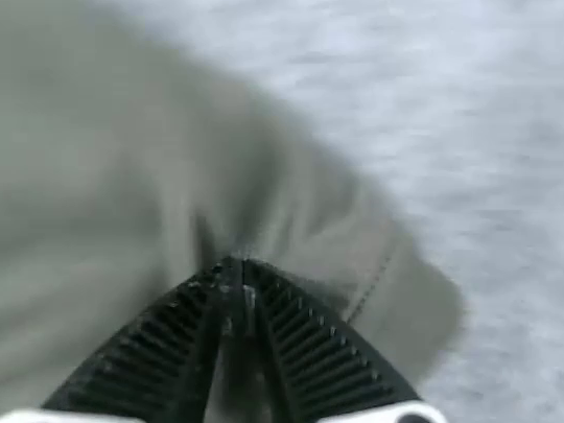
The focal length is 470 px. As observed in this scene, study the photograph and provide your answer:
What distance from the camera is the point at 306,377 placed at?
91mm

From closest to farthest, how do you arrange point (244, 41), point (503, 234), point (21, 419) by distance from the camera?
point (21, 419)
point (244, 41)
point (503, 234)

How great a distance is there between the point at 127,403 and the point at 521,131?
4.41 inches

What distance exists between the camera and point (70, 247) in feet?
0.414

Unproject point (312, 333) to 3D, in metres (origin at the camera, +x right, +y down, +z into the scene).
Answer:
(0.007, 0.026, 0.102)

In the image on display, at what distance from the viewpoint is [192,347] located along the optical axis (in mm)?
98

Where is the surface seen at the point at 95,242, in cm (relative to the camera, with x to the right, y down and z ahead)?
(-5.0, 0.8, 12.7)

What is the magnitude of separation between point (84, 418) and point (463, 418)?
0.122 m

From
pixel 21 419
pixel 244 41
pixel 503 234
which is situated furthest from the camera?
pixel 503 234

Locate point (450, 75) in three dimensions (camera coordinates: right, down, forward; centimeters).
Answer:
(4.1, -3.3, 11.7)

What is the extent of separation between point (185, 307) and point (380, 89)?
0.070 meters

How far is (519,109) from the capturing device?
12.2 centimetres

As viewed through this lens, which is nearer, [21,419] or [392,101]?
[21,419]

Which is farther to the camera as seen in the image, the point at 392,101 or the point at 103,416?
the point at 392,101

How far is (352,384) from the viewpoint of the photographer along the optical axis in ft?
0.292

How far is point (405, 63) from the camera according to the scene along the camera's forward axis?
11.5cm

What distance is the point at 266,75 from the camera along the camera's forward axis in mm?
113

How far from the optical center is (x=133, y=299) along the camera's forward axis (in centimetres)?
13.0

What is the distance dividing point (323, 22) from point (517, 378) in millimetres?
125

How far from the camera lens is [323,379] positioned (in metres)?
0.091

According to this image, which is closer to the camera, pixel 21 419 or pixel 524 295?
pixel 21 419

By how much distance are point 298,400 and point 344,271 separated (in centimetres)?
4.8
